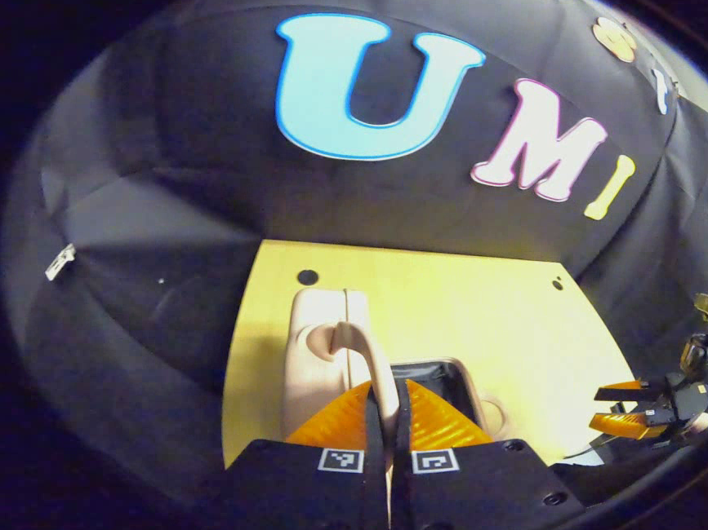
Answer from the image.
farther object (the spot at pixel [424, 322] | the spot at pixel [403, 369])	The spot at pixel [424, 322].
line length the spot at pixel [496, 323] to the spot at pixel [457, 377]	27.3 cm.
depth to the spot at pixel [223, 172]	46.3 cm.
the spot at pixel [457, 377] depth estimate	41.4 cm.
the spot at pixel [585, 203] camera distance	54.9 cm.
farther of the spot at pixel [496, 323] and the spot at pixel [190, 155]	The spot at pixel [496, 323].
